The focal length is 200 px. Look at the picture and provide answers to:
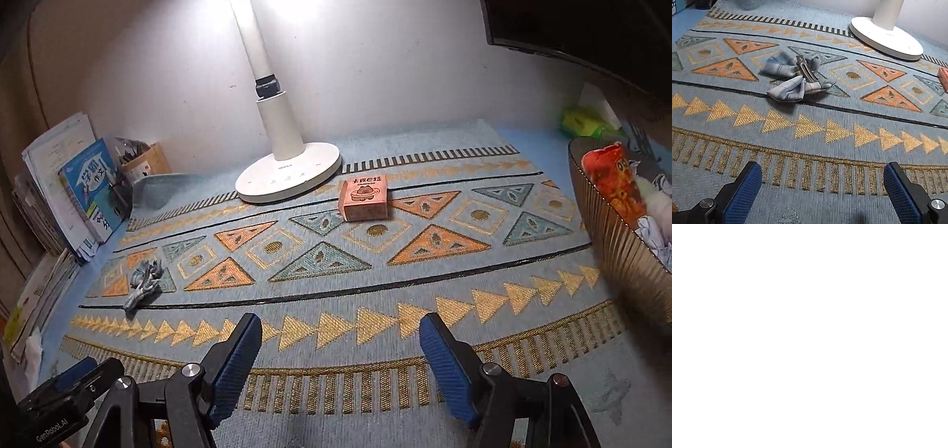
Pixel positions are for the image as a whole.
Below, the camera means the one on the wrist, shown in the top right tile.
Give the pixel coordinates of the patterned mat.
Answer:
(823, 155)

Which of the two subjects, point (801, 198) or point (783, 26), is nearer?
point (801, 198)

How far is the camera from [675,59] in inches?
8.00

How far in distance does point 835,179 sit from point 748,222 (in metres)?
0.069

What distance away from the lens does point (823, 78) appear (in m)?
0.221

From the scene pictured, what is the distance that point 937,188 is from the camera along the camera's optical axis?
0.459 ft

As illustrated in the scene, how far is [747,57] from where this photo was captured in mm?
225

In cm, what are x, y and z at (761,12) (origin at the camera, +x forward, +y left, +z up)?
(34.1, 9.7, 19.7)

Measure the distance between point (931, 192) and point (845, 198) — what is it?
0.267ft

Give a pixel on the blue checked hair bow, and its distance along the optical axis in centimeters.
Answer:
[796,77], 19.3 centimeters

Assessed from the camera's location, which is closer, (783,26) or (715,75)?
(715,75)

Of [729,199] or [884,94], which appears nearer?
[729,199]

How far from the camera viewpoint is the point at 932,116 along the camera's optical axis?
0.209 meters

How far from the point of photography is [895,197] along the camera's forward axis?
89 mm

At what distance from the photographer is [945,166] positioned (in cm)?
15.8

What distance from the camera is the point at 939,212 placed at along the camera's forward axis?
0.195 ft

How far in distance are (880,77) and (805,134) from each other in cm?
14.5

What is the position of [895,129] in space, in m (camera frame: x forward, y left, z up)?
(0.184, -0.086, -0.017)

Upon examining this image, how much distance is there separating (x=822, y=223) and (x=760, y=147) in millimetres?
72
